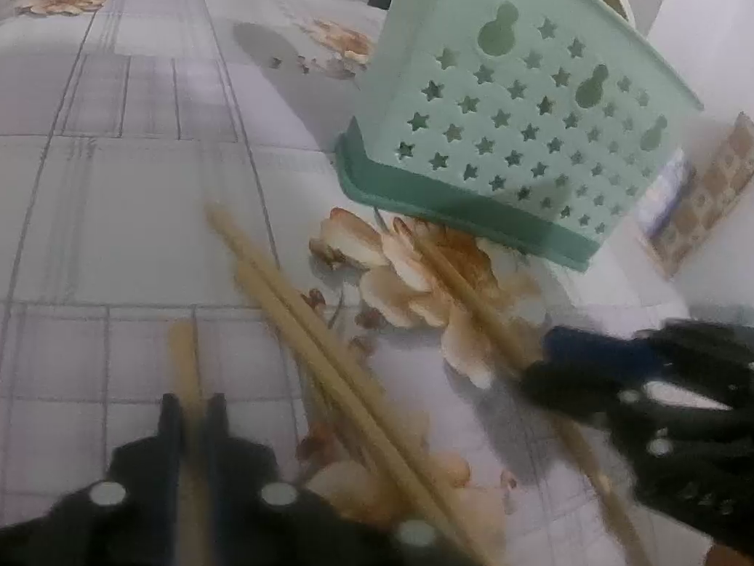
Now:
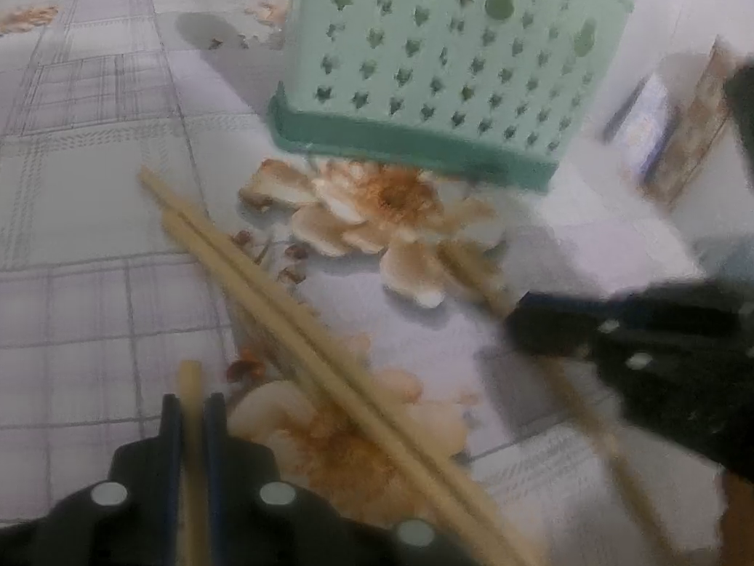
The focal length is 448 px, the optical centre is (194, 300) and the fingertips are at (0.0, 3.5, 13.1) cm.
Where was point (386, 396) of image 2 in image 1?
[437, 474]
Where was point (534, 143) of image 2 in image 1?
[585, 224]
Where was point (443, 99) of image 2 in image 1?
[516, 172]
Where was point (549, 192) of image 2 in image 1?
[586, 269]
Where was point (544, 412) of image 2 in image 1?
[571, 496]
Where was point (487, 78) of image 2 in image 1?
[560, 159]
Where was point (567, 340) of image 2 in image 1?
[589, 406]
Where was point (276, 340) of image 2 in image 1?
[346, 417]
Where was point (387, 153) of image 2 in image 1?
[451, 216]
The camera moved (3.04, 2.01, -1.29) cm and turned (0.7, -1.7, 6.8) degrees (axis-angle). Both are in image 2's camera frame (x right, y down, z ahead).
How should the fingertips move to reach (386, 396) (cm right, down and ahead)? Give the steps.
Match in image 1: (437, 474)
Lens distortion: too large to triangulate
Depth by eye ≈ 12.9 cm
Right of the camera ≈ 6.0 cm
Down from the camera ≈ 3.0 cm
Offset = (right, down, depth) - fingertips = (6.0, 3.0, 12.9) - (0.0, 3.5, 13.1) = (6.0, -0.5, -0.2) cm
Between the fingers? no
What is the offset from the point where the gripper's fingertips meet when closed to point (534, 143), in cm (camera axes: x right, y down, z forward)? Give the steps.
Match in image 1: (585, 224)
Lens distortion: too large to triangulate
Depth by eye ≈ 18.7 cm
Right of the camera ≈ 19.2 cm
Down from the camera ≈ -8.9 cm
Offset = (right, down, depth) - fingertips = (19.2, -8.9, 18.7) - (0.0, 3.5, 13.1) = (19.2, -12.4, 5.6) cm
Between the fingers? no
